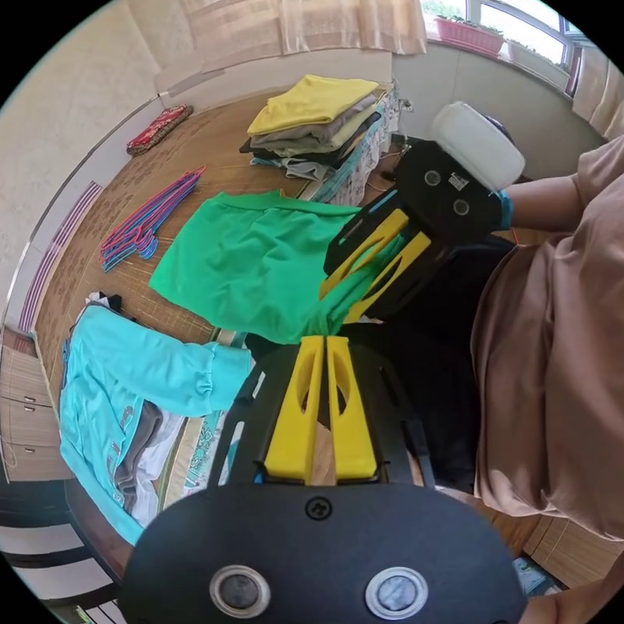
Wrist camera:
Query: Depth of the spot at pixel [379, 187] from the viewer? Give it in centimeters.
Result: Its depth is about 118.9cm.
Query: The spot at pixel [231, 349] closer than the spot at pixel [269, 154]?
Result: Yes
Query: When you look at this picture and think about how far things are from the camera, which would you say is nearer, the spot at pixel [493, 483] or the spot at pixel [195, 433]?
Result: Closer: the spot at pixel [493, 483]
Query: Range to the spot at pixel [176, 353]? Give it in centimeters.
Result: Approximately 38.6cm.
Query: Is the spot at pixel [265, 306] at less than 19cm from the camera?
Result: No
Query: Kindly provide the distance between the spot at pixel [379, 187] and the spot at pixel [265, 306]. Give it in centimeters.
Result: approx 121.1cm
